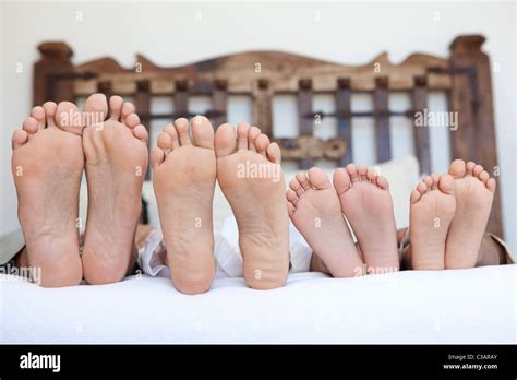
[INFO] depth to the wooden bed frame at 299,84: 3.06 metres.
